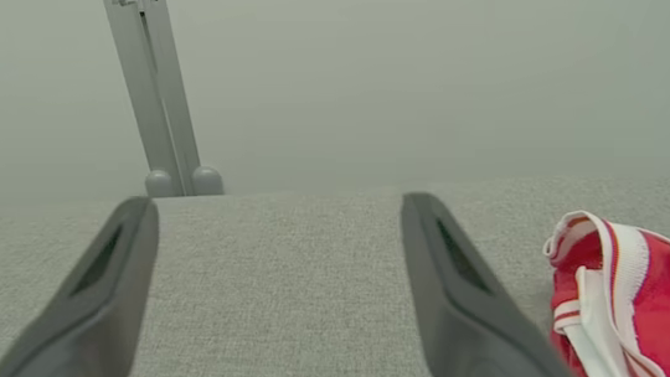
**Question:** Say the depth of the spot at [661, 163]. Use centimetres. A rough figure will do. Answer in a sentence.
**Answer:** In camera coordinates, the spot at [661, 163] has a depth of 80 cm.

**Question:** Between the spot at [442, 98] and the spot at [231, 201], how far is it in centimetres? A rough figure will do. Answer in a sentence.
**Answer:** The segment joining the spot at [231, 201] and the spot at [442, 98] has a length of 38 cm.

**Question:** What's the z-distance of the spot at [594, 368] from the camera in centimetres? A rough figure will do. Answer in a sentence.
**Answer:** Measured from the camera, the spot at [594, 368] is 26 cm away.

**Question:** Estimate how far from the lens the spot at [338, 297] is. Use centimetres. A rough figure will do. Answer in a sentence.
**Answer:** From the viewpoint of this photo, the spot at [338, 297] is 35 cm away.

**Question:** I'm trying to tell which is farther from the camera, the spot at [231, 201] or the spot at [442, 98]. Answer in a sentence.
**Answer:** Comparing the spot at [442, 98] and the spot at [231, 201], the more distant object is the spot at [442, 98].

